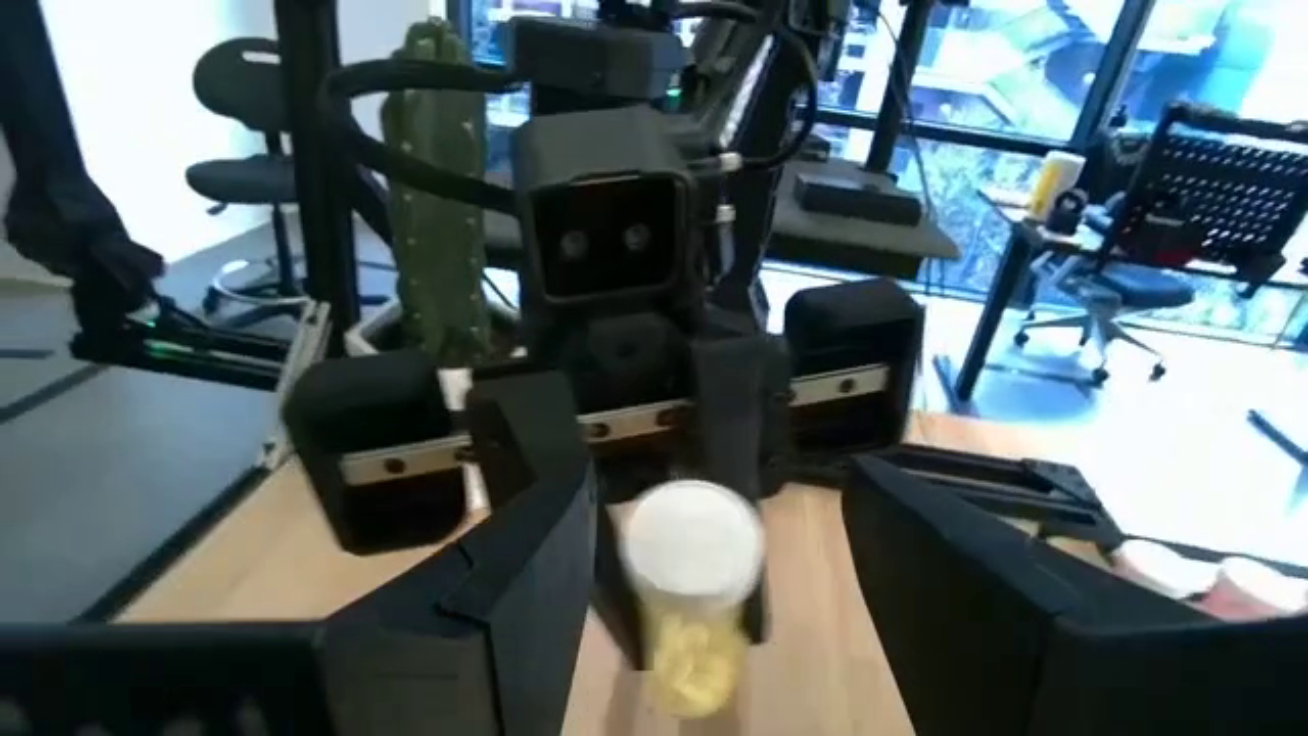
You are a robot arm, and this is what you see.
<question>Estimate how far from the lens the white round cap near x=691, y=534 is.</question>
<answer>Its depth is about 12.8 centimetres.</answer>
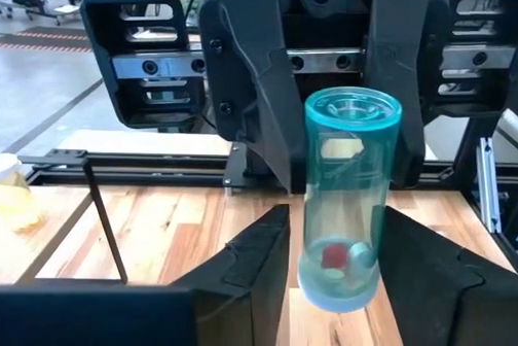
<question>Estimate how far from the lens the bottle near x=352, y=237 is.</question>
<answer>Its depth is about 9.4 centimetres.</answer>
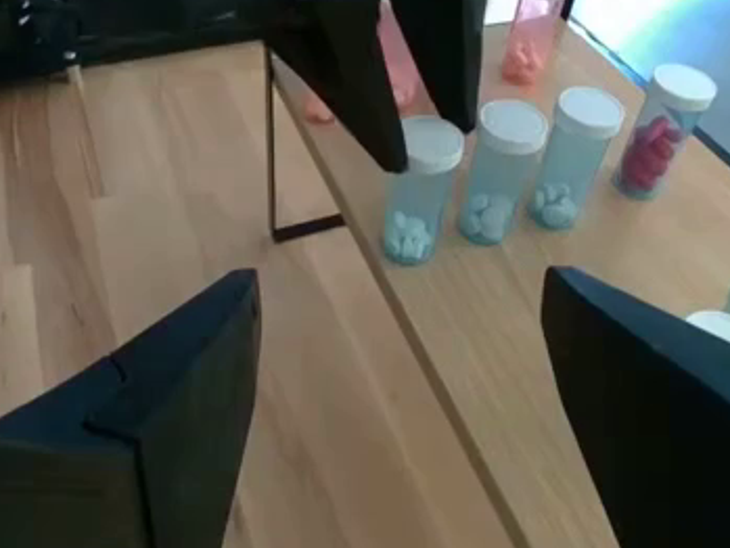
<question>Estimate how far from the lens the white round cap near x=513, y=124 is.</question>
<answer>Its depth is about 26.3 centimetres.</answer>
